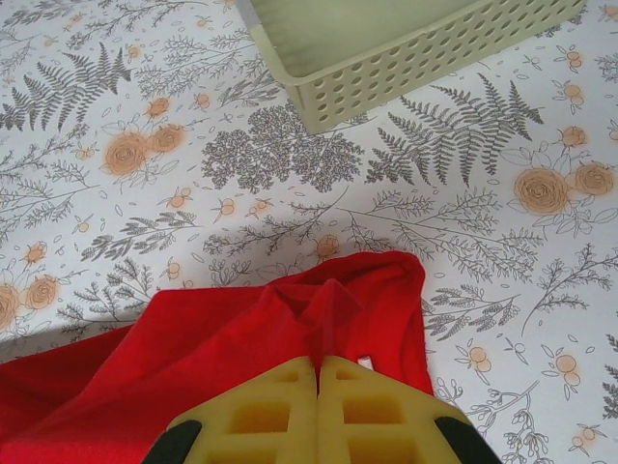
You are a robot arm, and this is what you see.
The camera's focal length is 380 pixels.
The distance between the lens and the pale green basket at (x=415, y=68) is 30 cm.
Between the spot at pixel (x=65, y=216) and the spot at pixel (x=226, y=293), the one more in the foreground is the spot at pixel (x=226, y=293).
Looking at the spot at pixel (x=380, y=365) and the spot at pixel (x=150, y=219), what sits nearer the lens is the spot at pixel (x=380, y=365).
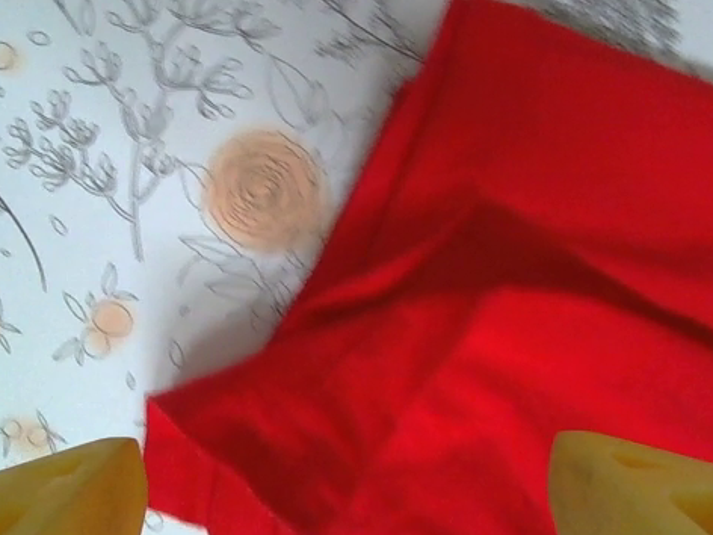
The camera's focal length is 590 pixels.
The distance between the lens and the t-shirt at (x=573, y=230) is 19 cm.
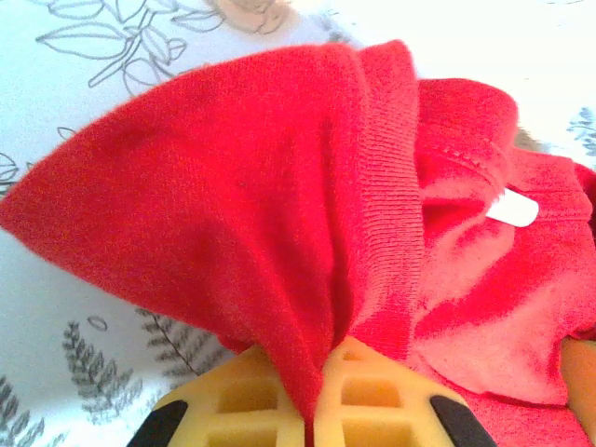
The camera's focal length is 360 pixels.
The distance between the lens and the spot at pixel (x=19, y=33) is 8 cm.
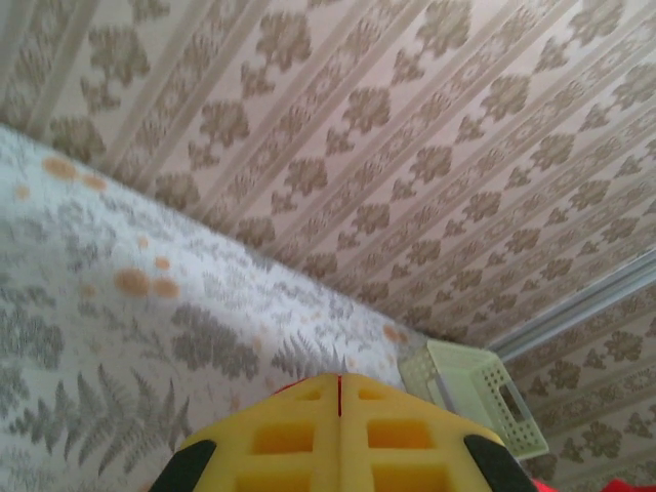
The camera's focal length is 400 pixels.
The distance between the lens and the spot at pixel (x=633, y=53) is 53 cm.
